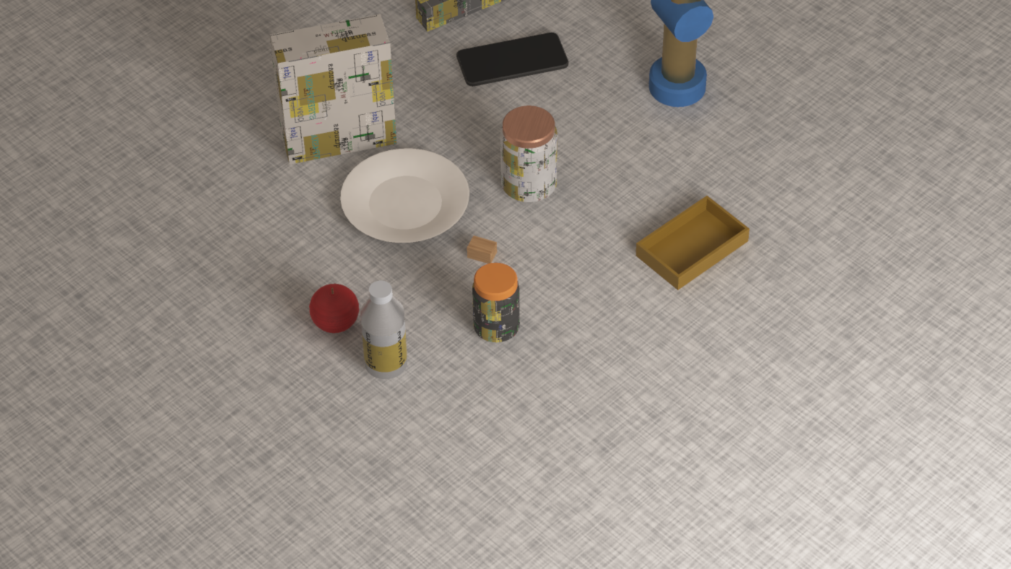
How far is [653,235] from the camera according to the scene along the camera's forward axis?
11.026 ft

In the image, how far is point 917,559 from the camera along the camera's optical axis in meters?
3.032

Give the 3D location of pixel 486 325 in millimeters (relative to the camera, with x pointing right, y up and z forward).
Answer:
(-26, -55, 3239)

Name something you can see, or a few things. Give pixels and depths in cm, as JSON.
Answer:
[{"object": "jar", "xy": [528, 154], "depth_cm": 335.6}, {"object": "plate", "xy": [404, 195], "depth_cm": 344.4}]

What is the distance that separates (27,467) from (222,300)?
0.367 meters

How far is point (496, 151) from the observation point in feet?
11.496

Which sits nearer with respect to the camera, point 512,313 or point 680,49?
point 512,313

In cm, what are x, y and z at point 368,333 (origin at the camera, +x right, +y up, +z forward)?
(-17.9, -6.4, 316.7)

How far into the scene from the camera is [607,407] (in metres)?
3.195

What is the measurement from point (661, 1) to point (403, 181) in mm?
449

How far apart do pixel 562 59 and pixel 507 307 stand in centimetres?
55.2

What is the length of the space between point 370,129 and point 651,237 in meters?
0.443

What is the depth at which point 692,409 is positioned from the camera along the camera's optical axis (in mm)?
3192

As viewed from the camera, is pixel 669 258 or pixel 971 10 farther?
pixel 971 10

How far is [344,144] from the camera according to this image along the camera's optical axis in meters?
3.488

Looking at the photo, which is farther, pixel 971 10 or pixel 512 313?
pixel 971 10

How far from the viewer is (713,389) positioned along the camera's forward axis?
321.3 cm

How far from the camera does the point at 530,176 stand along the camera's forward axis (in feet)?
11.123
